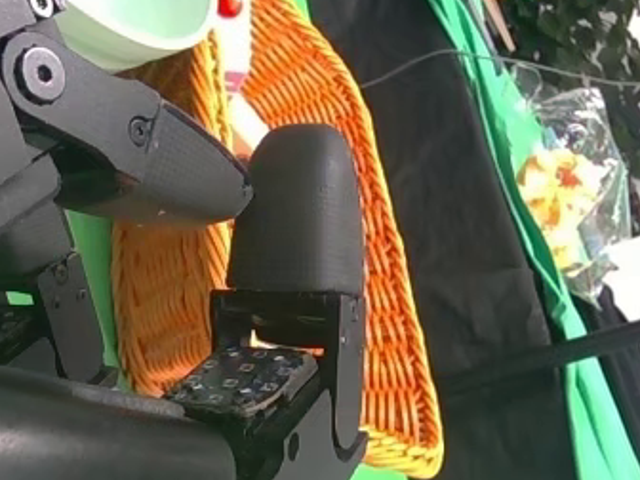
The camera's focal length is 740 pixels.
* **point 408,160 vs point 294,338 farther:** point 408,160
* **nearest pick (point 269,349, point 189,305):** point 269,349
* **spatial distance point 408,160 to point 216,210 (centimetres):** 89.1
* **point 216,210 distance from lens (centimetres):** 14.7
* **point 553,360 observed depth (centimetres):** 78.6
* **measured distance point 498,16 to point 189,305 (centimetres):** 338.5
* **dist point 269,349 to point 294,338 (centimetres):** 0.6
